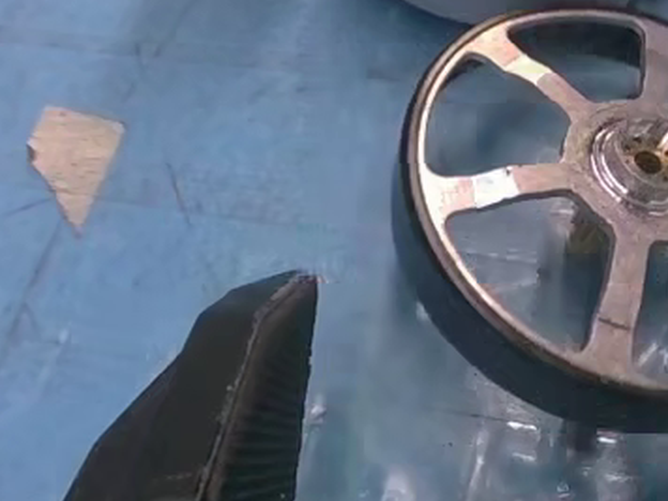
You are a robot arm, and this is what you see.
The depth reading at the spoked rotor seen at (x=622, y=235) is 0.120 metres.
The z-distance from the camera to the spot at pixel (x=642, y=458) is 0.126 metres.
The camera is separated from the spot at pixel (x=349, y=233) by 0.159 metres.
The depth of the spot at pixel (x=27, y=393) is 0.162 metres.
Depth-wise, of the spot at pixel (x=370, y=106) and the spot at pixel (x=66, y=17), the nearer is the spot at pixel (x=370, y=106).
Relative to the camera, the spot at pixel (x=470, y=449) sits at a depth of 0.134 metres.
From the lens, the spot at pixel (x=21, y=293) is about 0.173 metres away.
